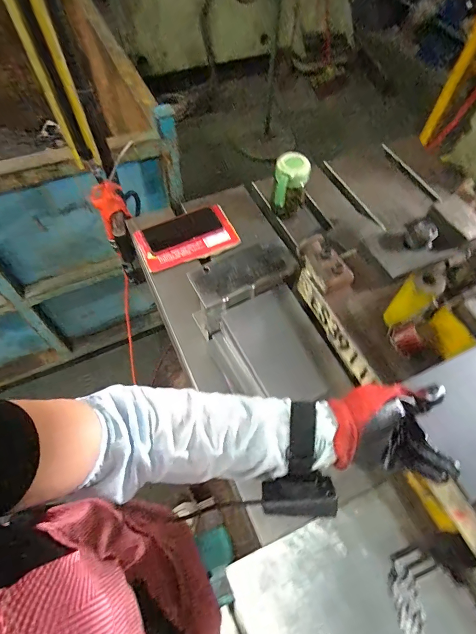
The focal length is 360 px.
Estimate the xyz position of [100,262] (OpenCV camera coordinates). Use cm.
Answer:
(-47.8, -19.2, 124.2)

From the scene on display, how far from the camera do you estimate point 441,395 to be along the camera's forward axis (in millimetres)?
368

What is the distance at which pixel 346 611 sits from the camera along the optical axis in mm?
452

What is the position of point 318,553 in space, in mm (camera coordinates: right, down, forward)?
(108, 317, 478)

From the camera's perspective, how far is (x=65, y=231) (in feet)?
3.698

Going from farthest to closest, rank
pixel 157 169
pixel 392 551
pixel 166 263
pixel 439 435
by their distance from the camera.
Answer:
pixel 157 169 > pixel 166 263 > pixel 392 551 > pixel 439 435

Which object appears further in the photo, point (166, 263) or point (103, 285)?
point (103, 285)

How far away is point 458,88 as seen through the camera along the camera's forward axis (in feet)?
3.252

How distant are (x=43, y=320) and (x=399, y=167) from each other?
4.190ft

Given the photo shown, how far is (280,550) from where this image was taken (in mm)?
479

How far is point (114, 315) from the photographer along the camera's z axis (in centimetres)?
151.1

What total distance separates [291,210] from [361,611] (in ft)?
2.232

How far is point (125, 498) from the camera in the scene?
0.335m

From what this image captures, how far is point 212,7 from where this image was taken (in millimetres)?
2220

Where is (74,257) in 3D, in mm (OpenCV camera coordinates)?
(-573, -208, 1253)

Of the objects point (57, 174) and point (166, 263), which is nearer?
point (166, 263)

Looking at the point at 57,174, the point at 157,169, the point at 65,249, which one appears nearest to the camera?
the point at 57,174

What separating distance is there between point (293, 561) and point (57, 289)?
1102 mm

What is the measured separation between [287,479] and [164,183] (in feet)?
3.073

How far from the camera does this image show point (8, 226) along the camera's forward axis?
1.021 metres

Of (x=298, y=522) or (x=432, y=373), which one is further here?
(x=298, y=522)

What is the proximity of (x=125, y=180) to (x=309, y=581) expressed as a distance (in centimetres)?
100.1

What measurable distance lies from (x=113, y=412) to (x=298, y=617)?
1.216 feet
